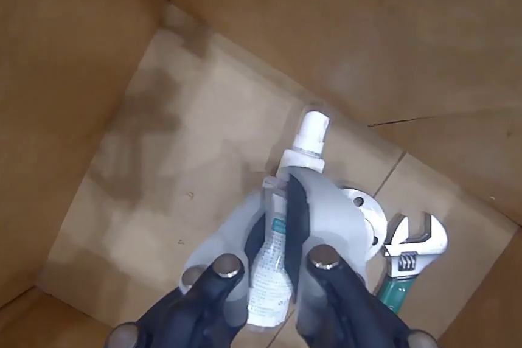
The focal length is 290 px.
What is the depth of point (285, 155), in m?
0.171
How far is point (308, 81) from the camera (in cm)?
16.7
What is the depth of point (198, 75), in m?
0.183
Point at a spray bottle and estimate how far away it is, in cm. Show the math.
Pixel: (270, 292)
Edges: (255, 327), (309, 111)
Apparent span = √((309 - 255)² + (327 - 111)²) = 223 px
Real span ≈ 12.8 cm
Depth = focal length × real span / apparent span = 290 × 12.8 / 223 = 16.6 cm
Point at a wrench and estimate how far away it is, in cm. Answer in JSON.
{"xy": [408, 254], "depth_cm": 19.8}
